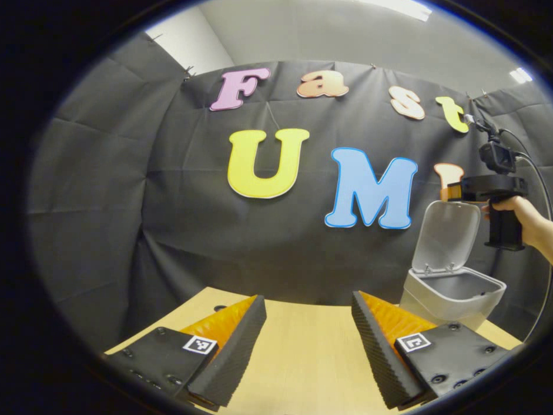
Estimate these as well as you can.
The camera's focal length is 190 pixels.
the spot at pixel (x=168, y=156) vs the spot at pixel (x=412, y=324) farther: spot at pixel (x=168, y=156)
camera depth of the spot at pixel (x=345, y=92) (centimetres): 52.5
larger camera distance the spot at pixel (x=176, y=232) or the spot at pixel (x=351, y=283): spot at pixel (x=176, y=232)
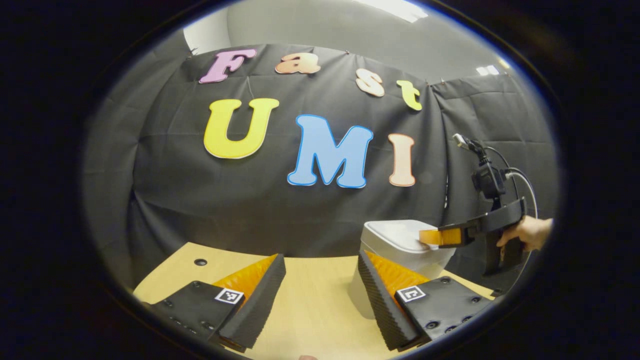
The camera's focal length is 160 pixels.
the spot at pixel (x=268, y=150) vs the spot at pixel (x=432, y=166) farther: spot at pixel (x=432, y=166)
camera depth of the spot at pixel (x=435, y=107) (centimetres): 57.6
larger camera distance the spot at pixel (x=319, y=111) or the spot at pixel (x=228, y=287): spot at pixel (x=319, y=111)
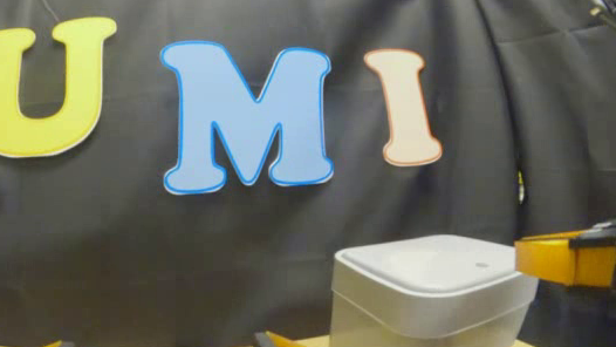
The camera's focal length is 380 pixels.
the spot at pixel (x=187, y=298) vs the spot at pixel (x=335, y=244) farther: spot at pixel (x=335, y=244)
camera depth of the spot at pixel (x=327, y=182) (centimetres): 63.7
larger camera distance the spot at pixel (x=349, y=238) or the spot at pixel (x=184, y=196): spot at pixel (x=349, y=238)
